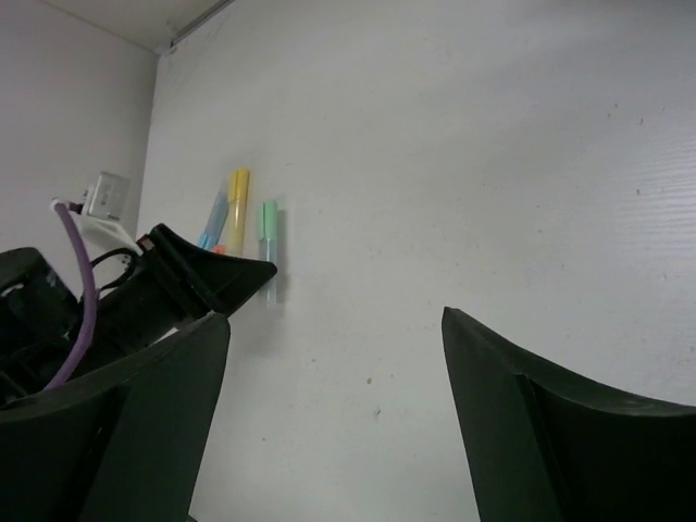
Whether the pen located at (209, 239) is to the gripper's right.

Nope

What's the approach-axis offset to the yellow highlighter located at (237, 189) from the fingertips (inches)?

Still 12.6 in.

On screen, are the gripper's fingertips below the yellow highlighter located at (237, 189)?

Yep.

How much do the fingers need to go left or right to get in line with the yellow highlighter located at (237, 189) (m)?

Close to 0.129 m left.

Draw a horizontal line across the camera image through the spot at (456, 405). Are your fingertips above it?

Yep.

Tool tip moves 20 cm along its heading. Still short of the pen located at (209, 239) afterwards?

Yep

